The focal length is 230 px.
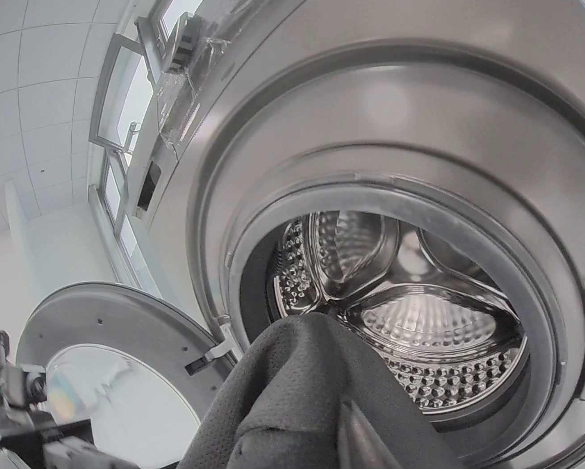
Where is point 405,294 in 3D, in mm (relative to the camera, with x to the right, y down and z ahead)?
(229, 117, 422)

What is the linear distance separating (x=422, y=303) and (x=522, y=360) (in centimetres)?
28.3

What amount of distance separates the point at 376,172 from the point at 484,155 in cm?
5.6

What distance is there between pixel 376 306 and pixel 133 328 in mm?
461

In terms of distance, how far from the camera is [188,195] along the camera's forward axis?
237 millimetres

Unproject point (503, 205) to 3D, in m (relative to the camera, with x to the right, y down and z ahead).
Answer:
(0.100, -0.018, 0.085)

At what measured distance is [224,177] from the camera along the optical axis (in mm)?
205

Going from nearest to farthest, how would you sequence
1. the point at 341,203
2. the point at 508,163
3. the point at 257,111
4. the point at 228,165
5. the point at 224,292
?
the point at 508,163
the point at 341,203
the point at 257,111
the point at 228,165
the point at 224,292

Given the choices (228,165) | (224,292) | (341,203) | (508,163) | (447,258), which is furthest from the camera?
(447,258)

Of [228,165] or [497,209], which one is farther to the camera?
[228,165]

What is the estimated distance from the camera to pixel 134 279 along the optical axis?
3302 millimetres

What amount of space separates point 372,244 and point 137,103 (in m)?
2.42

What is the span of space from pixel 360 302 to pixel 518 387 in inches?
15.40

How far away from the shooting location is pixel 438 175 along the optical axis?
10.3 centimetres

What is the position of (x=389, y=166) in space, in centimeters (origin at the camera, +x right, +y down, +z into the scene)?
(5.1, -3.8, 11.8)

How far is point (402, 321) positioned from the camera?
445 millimetres

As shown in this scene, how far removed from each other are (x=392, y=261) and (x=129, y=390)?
0.47 metres

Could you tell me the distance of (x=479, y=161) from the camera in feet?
0.29

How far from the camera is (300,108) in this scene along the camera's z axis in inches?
5.47

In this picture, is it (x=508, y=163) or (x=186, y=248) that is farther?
(x=186, y=248)

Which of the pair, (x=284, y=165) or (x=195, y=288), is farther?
(x=195, y=288)

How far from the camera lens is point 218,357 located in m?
0.28

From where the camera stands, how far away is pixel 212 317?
1.024 ft
